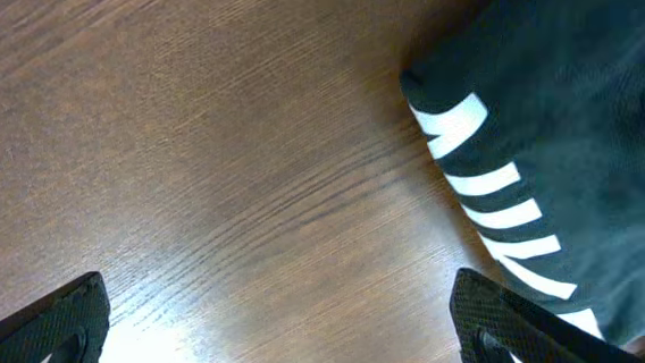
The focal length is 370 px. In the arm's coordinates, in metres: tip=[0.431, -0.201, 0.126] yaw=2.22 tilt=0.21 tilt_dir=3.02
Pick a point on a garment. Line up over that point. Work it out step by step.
Garment: pixel (525, 92)
Going straight down, the gripper lands at: (250, 149)
Offset right in the image ≈ 0.151 m
Offset up in the image ≈ 0.036 m
Image right, in the arm's axes = (cos(yaw), sin(yaw)) = (cos(2.22), sin(2.22)) = (-0.605, 0.797)
Image up, in the arm's axes = (-sin(yaw), cos(yaw)) = (-0.797, -0.605)
Move = offset right * image right + offset up * image up = 0.151 * (-0.605, 0.797) + 0.036 * (-0.797, -0.605) = (-0.120, 0.099) m
Target = tip + move = (0.431, -0.201) + (-0.120, 0.099) = (0.311, -0.102) m
Distance to move = sqrt((-0.120)^2 + 0.099^2) = 0.156 m
Lined up already (within 0.02 m)? 0.156 >= 0.02, so no
